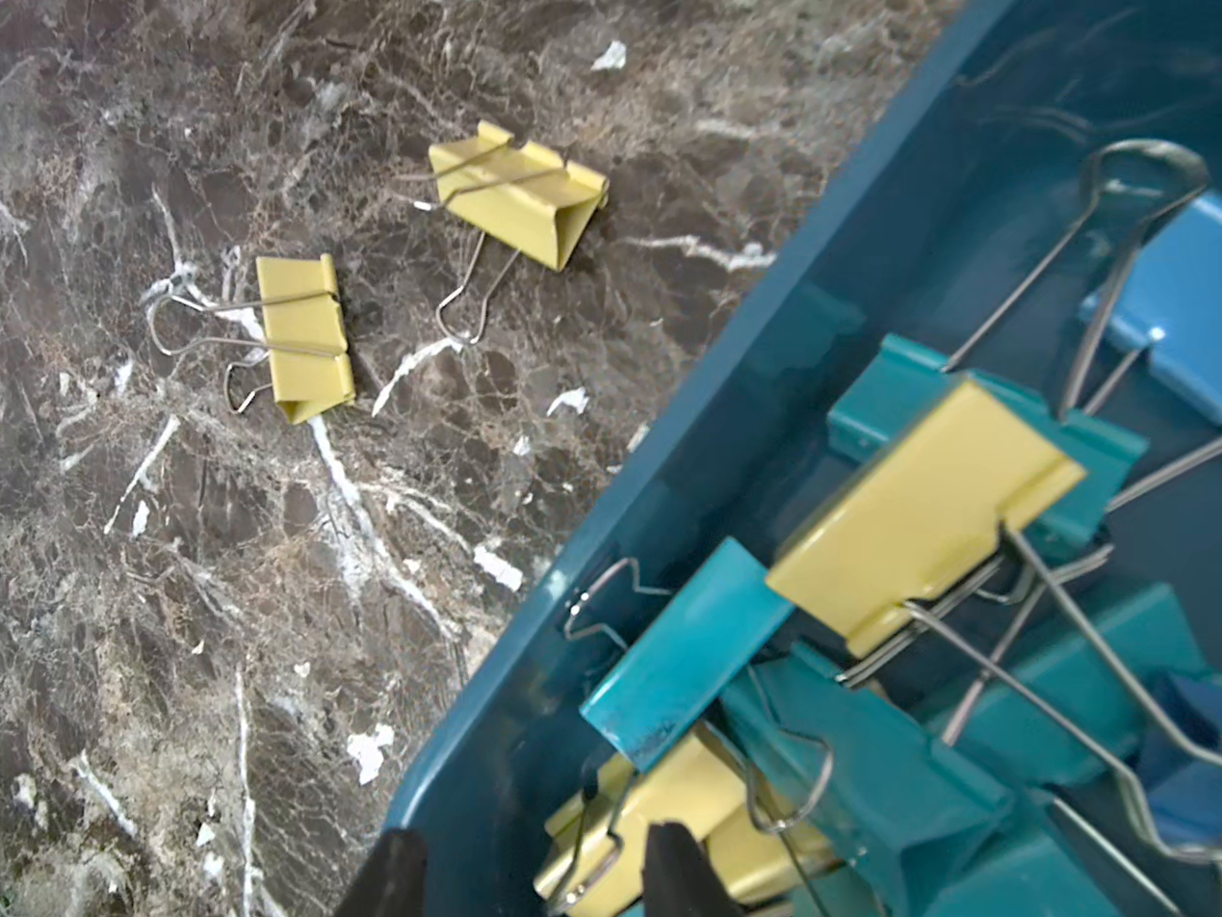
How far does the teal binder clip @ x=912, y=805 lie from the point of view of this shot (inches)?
4.4 inches
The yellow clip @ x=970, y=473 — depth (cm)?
11.9 centimeters
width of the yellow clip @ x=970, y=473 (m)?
0.027 meters
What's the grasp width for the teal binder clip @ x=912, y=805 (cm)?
2.7 centimeters
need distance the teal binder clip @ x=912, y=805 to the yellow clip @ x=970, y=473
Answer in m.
0.056 meters
